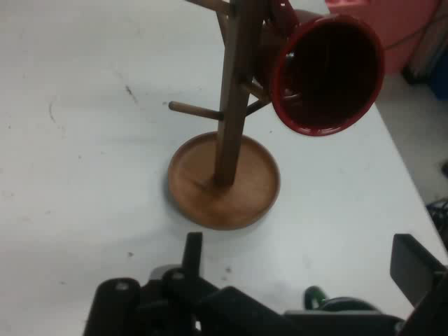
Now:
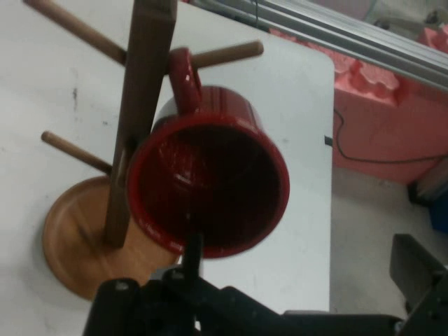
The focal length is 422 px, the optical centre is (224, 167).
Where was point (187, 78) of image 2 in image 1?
[283, 5]
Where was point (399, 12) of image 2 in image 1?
out of view
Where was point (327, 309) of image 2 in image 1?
[403, 169]
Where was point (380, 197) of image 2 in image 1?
[382, 91]
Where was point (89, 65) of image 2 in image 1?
[125, 63]
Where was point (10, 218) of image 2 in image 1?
[139, 197]
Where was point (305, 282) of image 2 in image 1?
[377, 157]
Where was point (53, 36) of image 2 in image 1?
[83, 51]
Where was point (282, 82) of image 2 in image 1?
hidden
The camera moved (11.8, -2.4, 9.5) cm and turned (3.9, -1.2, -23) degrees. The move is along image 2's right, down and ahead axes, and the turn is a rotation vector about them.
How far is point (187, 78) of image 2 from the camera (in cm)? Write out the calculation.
Match in image 1: (283, 5)
Lens distortion: small
Corrected for the turn = (283, 5) rotated by (-3.9, 1.2, 23) degrees = (343, 72)
Disparity in x = 343 - 187 = 156 px
Pixels from centre = 343 - 224 = 119 px
Depth = (focal length * move right - pixels from centre * move ahead) / disparity = (422 * 11.8 - 119 * 9.5) / 156 = (4979.6 - 1130.5) / 156 = 3849.1 / 156 = 24.7 cm
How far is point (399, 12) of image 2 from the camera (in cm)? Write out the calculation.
Match in image 1: out of view, so can't triangulate
Depth ~ 224.6 cm
